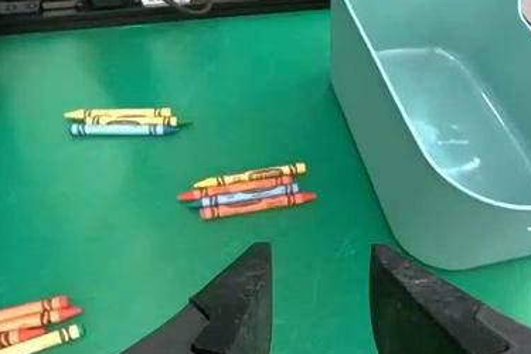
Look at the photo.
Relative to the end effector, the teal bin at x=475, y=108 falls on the right.
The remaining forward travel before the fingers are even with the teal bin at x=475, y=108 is 350 millimetres.
